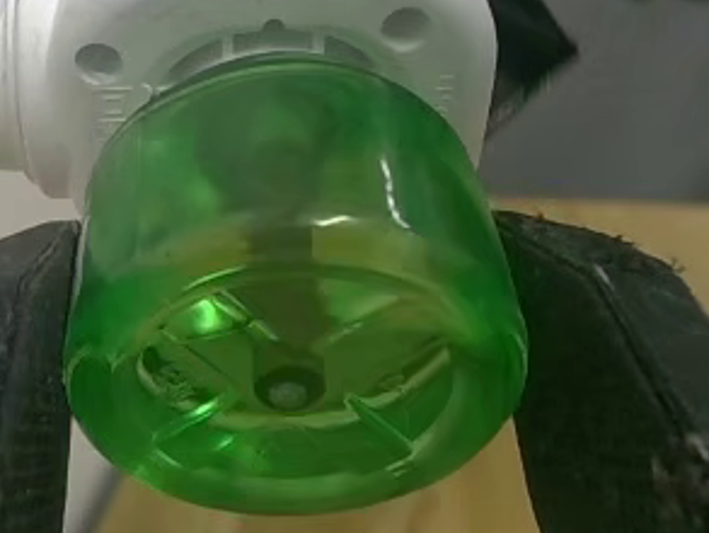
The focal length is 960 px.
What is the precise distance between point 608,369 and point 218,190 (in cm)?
3.4

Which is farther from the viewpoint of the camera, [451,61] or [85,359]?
[451,61]

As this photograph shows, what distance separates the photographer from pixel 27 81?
0.102 m

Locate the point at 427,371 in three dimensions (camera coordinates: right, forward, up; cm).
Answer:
(0.6, 8.7, -0.9)

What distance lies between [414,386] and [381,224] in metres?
0.017

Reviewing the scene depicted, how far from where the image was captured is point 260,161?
0.275 feet

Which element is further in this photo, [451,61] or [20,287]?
[451,61]

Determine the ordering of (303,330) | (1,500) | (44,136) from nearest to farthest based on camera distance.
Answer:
(1,500) < (303,330) < (44,136)

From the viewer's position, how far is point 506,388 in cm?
8.6

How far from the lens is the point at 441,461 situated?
0.308 feet

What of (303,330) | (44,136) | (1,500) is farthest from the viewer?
(44,136)

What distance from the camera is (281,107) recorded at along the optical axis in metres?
0.088

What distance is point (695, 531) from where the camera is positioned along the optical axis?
0.216ft

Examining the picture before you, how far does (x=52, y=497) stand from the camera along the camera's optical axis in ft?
0.238

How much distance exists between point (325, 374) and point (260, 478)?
15mm

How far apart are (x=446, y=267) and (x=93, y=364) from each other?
1.23 inches

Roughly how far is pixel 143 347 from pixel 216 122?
2.2 centimetres

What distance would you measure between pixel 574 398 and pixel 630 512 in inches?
0.41

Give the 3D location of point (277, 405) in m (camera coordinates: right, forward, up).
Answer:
(-0.007, 0.090, -0.013)

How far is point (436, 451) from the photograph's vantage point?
93mm

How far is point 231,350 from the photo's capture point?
8.4cm

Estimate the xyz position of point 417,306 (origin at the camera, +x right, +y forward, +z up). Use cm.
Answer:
(0.5, 8.2, -0.3)
